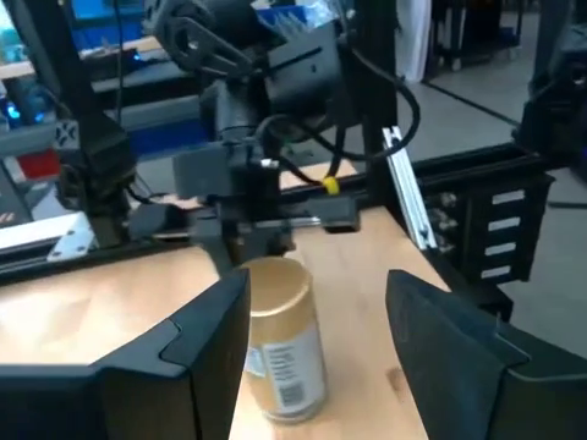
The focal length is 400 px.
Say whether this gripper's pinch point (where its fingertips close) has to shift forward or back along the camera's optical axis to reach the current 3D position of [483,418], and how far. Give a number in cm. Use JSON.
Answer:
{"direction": "back", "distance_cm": 4.6}

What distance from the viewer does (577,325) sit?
124.0cm

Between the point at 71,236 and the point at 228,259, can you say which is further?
the point at 71,236

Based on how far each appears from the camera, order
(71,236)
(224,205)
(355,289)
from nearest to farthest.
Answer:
1. (224,205)
2. (355,289)
3. (71,236)

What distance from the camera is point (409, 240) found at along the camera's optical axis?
46.1 cm

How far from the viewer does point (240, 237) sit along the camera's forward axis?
314mm

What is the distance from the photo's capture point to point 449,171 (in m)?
0.551

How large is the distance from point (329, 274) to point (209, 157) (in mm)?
220

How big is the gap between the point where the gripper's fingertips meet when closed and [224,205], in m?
0.202

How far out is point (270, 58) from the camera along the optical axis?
30.8cm

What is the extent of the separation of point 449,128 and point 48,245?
2661 millimetres

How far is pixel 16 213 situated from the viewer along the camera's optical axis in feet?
7.004

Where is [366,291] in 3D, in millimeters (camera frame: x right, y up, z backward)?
(72, -71, -397)

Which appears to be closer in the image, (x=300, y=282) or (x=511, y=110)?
(x=300, y=282)

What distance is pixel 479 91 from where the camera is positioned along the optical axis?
3311 millimetres

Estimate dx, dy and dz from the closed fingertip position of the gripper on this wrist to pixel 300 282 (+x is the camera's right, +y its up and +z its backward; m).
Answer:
(-0.003, -0.020, -0.144)

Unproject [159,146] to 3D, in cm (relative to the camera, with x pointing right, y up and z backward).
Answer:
(-67.7, 37.3, -198.5)

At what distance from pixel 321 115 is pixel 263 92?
0.053m

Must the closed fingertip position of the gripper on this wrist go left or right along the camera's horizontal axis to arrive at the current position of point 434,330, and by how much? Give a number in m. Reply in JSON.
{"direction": "right", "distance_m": 0.021}

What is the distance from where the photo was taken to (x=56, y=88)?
1.346ft

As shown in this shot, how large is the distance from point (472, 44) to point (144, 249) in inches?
172.39

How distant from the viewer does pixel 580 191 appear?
188.6 centimetres

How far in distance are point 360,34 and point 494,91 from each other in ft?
11.041

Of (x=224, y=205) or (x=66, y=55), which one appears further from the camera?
(x=66, y=55)

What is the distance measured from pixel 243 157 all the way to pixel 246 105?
0.077 m

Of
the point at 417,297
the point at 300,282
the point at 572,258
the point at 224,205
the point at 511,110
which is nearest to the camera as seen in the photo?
the point at 417,297

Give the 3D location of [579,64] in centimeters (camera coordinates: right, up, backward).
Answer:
(34.0, 18.6, -47.8)
